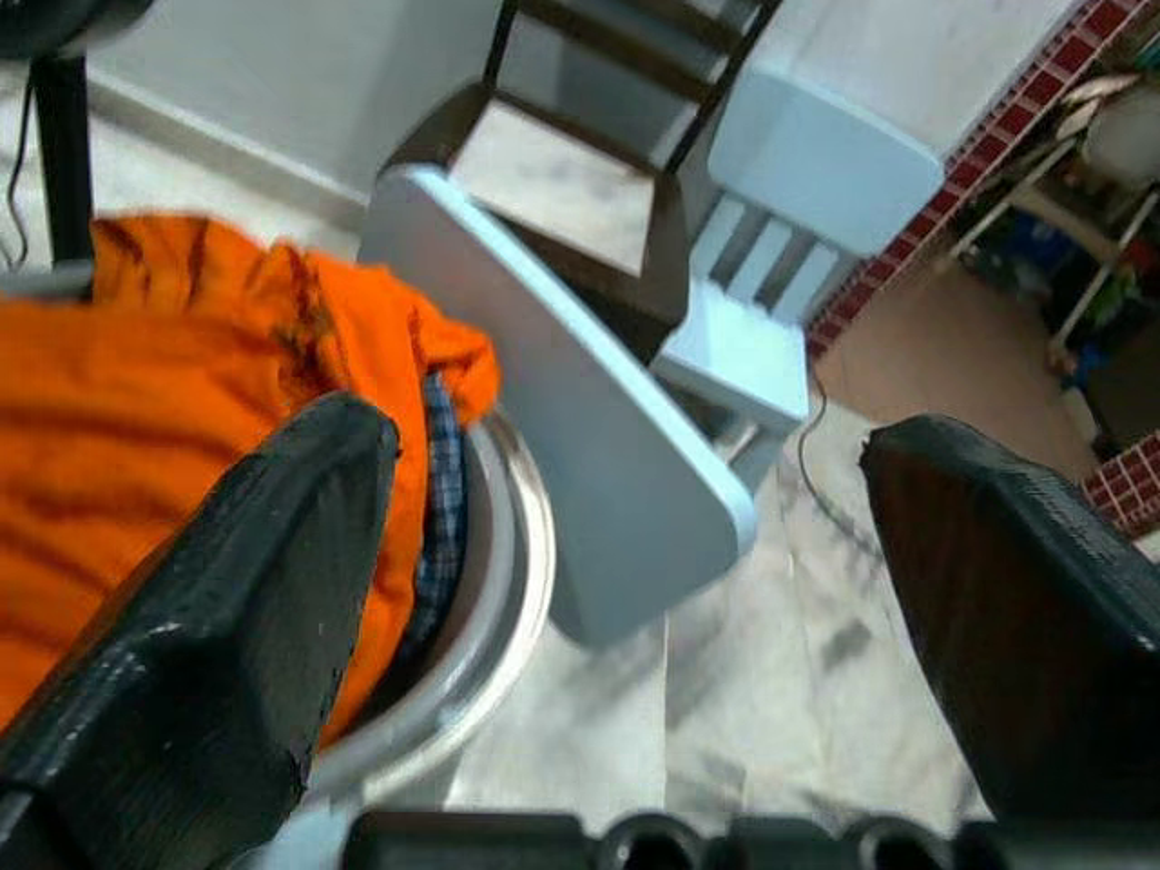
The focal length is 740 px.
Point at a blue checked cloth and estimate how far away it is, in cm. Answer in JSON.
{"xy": [444, 517], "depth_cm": 45.0}
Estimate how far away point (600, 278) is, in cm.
91.1
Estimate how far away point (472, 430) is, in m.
0.470
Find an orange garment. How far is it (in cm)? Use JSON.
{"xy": [138, 390], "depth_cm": 35.6}
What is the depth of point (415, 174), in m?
0.537
